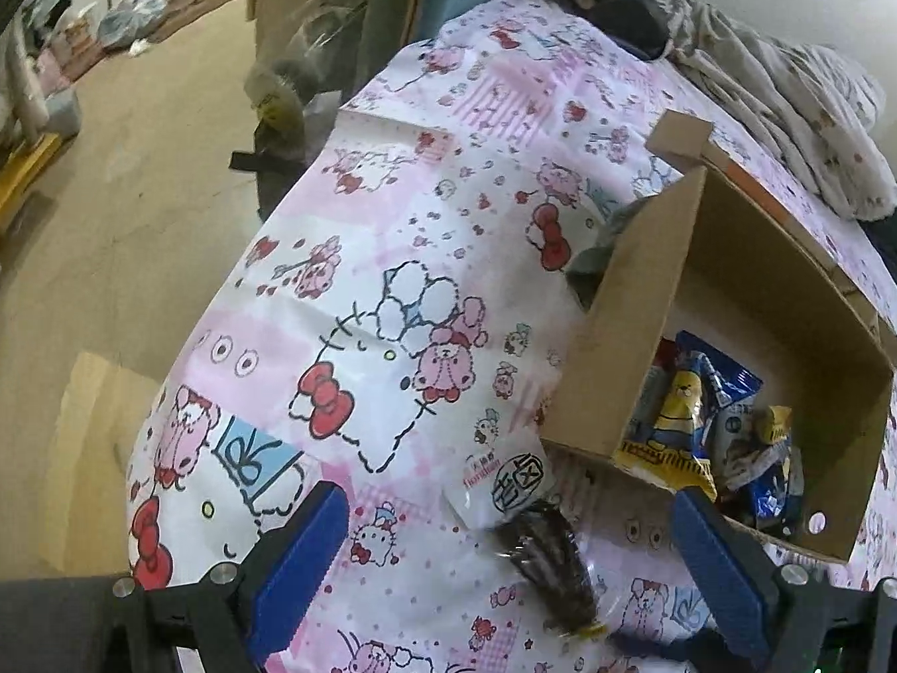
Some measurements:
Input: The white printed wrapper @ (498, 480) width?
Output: roughly 4.3 cm
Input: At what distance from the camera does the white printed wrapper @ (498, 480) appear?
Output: roughly 23.7 cm
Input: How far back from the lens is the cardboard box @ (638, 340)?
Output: roughly 19.1 cm
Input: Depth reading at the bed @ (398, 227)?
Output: roughly 27.0 cm
